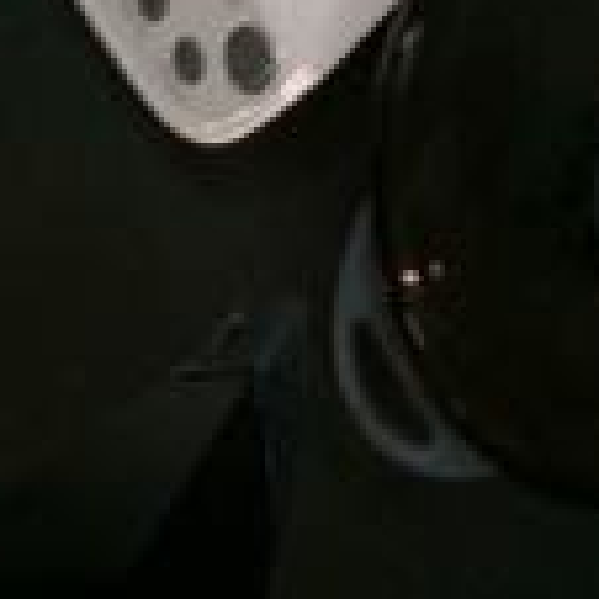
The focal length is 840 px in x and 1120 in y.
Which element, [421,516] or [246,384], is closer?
[246,384]

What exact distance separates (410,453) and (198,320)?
0.07 m

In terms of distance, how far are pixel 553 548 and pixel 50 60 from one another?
0.18 meters

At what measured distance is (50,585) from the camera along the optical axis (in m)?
0.08

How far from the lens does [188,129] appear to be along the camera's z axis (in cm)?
21.6

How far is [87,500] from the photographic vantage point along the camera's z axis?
0.09 metres

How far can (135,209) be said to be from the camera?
0.24m

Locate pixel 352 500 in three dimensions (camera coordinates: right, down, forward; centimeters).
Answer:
(1.6, 4.4, 24.7)

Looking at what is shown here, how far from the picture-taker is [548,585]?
24.3 centimetres

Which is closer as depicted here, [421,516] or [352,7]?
[352,7]

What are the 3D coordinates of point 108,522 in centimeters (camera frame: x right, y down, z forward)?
(-1.8, 1.6, 8.6)

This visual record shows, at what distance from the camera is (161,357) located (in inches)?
9.82

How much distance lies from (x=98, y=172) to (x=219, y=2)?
60 mm

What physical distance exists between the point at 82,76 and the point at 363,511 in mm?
122

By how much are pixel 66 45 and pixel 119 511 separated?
175 millimetres

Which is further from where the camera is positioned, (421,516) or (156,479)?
(421,516)

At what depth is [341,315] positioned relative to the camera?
21.9 cm

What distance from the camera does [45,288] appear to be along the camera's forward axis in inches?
9.89

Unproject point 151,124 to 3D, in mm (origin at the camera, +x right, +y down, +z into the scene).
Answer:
(-41, -37, 241)

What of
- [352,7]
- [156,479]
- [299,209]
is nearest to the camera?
[156,479]

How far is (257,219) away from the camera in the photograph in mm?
241

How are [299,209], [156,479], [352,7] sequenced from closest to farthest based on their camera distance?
[156,479]
[352,7]
[299,209]

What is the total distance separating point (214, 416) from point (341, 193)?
0.14 m
